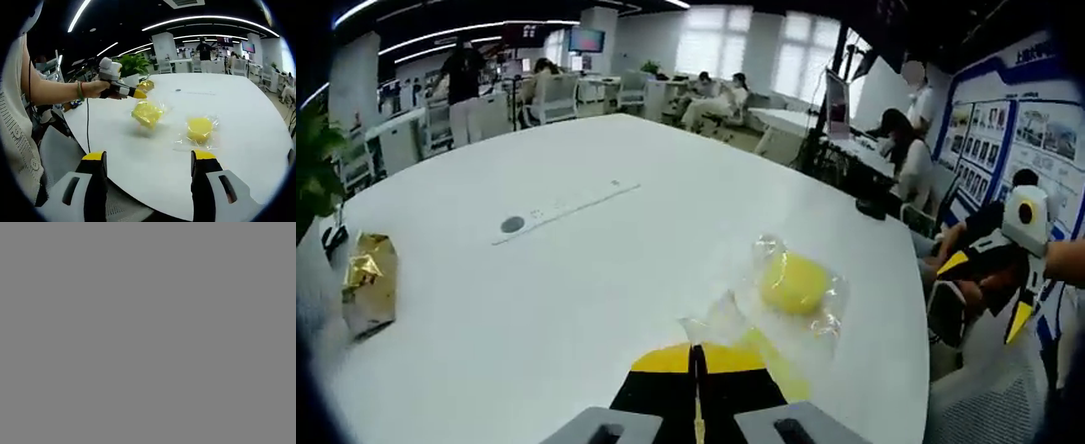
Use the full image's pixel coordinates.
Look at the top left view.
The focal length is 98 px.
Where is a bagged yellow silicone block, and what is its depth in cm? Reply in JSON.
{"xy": [147, 114], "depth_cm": 33.7}
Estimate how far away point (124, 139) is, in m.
0.330
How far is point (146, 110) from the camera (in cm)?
34.1
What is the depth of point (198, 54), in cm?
232.8
